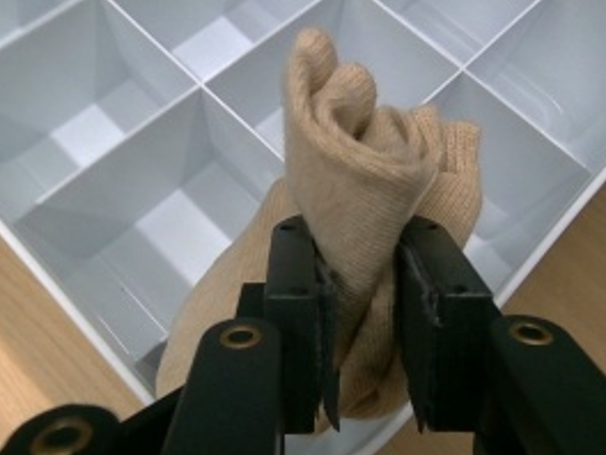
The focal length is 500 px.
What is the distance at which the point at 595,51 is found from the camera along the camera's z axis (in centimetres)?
22.3

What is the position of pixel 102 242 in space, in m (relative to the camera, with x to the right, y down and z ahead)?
(-0.083, 0.006, 0.208)

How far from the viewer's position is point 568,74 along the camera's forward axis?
238 millimetres

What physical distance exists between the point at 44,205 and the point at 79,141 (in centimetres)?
7.7

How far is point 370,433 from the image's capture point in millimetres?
124

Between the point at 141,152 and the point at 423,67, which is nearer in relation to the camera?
the point at 141,152

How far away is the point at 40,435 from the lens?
5.4 centimetres

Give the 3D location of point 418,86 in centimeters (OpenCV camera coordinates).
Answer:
(5.1, -6.2, 21.6)

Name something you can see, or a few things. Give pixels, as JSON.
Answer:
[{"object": "bunched tan sock", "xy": [359, 162]}]

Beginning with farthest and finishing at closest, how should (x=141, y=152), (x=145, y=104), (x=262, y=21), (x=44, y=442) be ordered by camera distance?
(x=262, y=21), (x=145, y=104), (x=141, y=152), (x=44, y=442)

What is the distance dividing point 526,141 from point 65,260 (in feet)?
0.586

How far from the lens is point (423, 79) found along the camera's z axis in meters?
0.210

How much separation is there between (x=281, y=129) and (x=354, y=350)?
6.43 inches

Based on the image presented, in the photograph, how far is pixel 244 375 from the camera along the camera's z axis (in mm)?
59

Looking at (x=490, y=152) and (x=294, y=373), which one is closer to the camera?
(x=294, y=373)

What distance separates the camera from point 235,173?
0.222m

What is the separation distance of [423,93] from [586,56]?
0.083 meters

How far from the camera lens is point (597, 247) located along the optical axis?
227 mm
